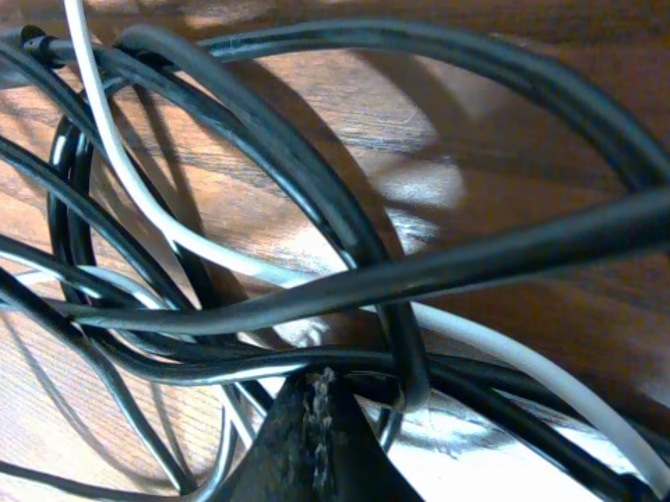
The spot at (362, 88) is it farther from camera than the spot at (157, 329)?
no
How far does the camera sit from the spot at (567, 329)? Reply in plain English.
The camera sees the spot at (567, 329) at a depth of 2.9 in.
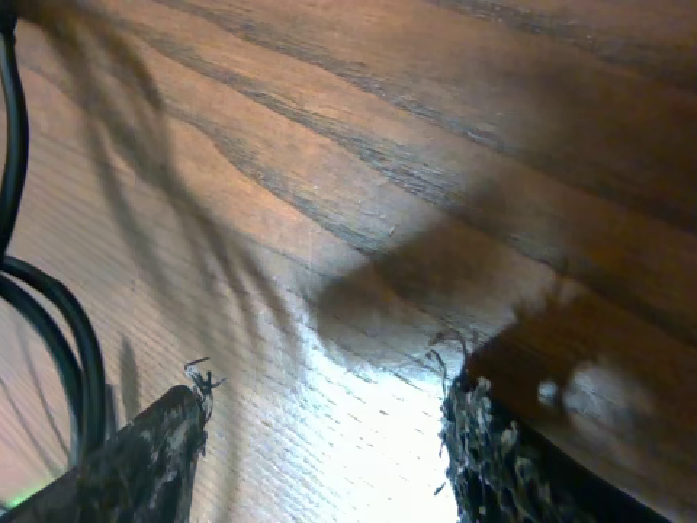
The spot at (256, 269) is it farther from camera than the spot at (648, 92)?
yes
How far does the camera sit from the spot at (411, 191)? Reply in plain English.
The camera sees the spot at (411, 191) at a depth of 3.6 in.
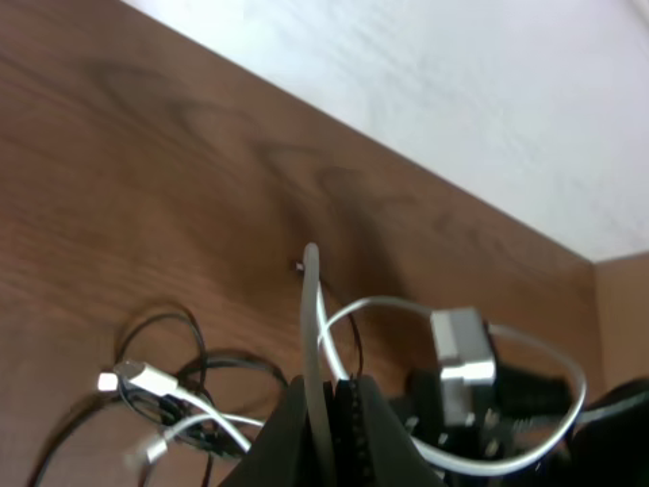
The spot at (154, 378) is it farther from camera than the spot at (191, 71)?
no
How far does the camera sit from the spot at (102, 184)? Reply in plain English.
The camera sees the spot at (102, 184) at a depth of 17.2 in.
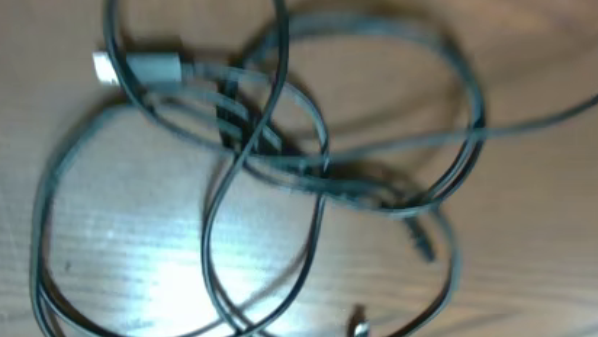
The spot at (74, 157) is it farther from camera than the spot at (520, 144)?
no
How far does the camera sit from the spot at (475, 278)? Reply in plain English.
The camera sees the spot at (475, 278) at a depth of 12.1 in.
